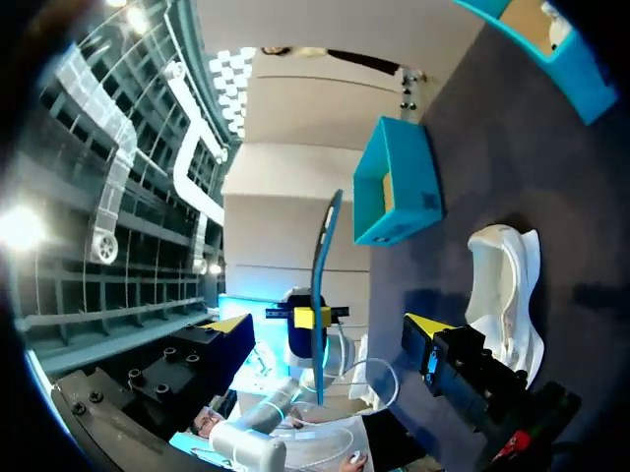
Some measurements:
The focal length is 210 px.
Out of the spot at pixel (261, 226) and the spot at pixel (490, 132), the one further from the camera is the spot at pixel (261, 226).
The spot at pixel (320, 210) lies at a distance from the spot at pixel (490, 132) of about 5.3 ft.
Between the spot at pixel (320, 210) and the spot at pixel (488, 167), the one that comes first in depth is the spot at pixel (488, 167).
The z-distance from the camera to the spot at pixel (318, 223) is 6.2 ft.
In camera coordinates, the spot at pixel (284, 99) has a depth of 6.0 ft.
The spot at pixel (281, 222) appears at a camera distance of 6.0 ft.
